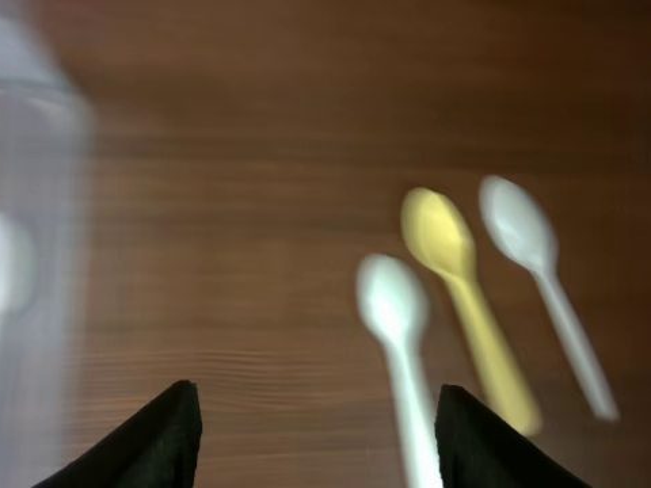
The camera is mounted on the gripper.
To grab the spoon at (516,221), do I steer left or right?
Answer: My answer: right.
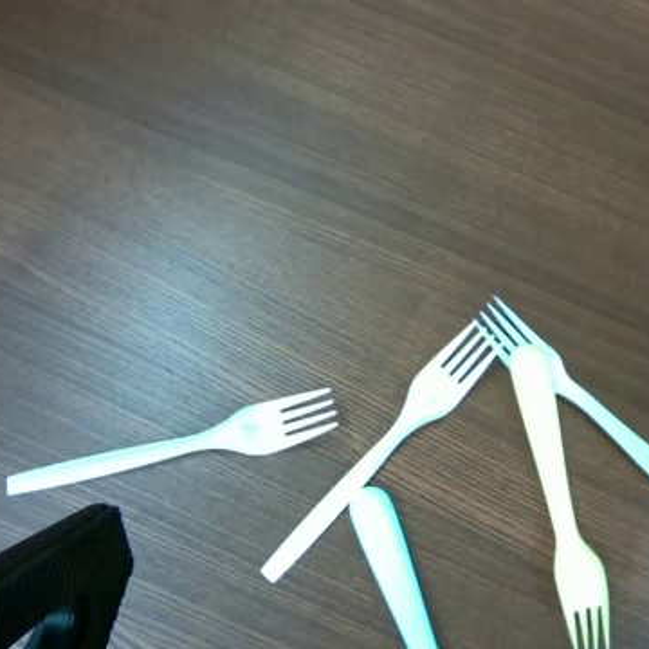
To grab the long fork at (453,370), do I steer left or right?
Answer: My answer: right.
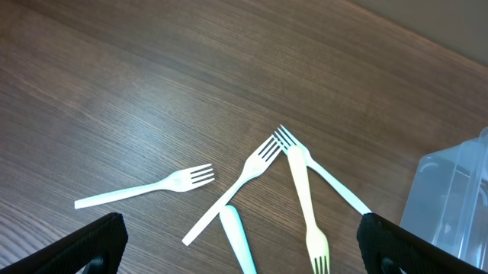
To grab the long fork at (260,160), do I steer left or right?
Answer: My answer: right.
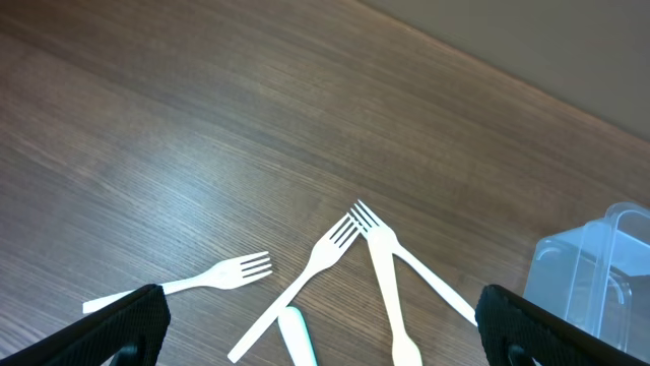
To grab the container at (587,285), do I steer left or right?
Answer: My answer: right.
